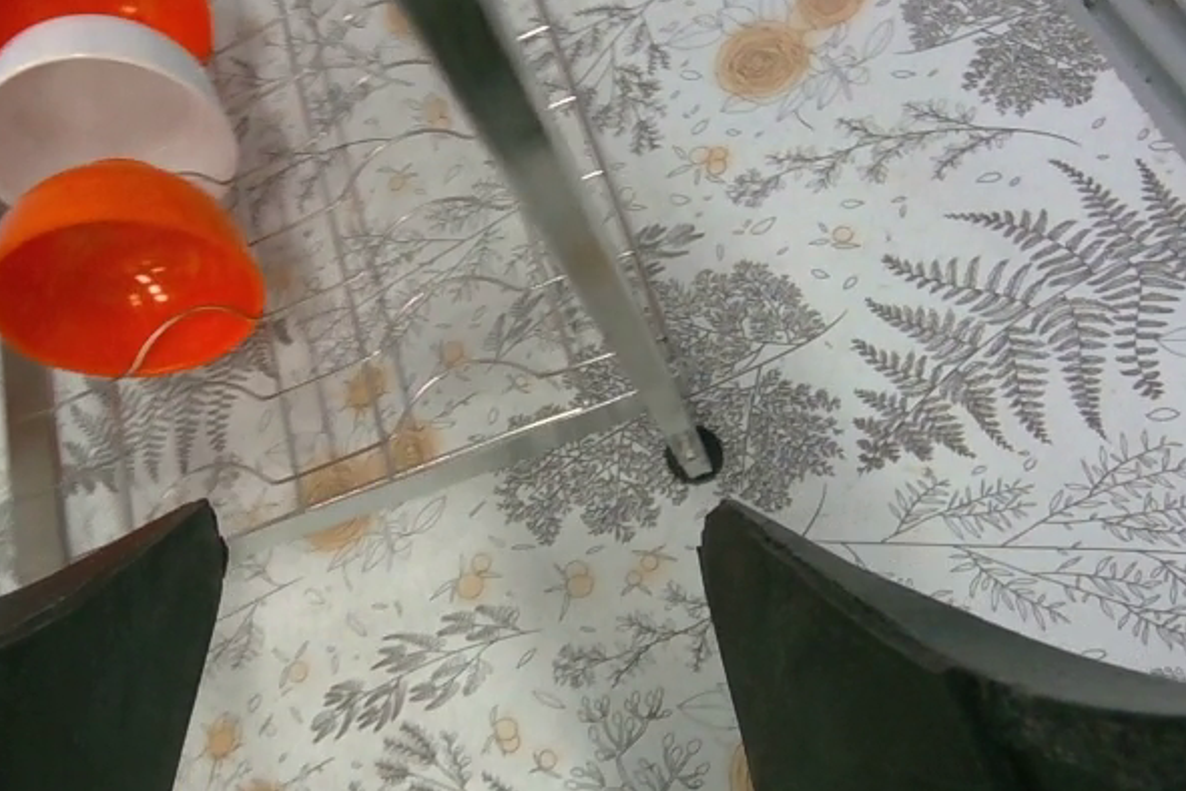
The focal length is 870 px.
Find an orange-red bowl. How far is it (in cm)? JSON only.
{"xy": [121, 259], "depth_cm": 35.8}
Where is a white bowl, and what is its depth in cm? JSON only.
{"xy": [97, 91], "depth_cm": 36.6}
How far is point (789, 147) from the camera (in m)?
0.375
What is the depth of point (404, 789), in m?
0.362
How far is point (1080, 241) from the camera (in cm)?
32.9
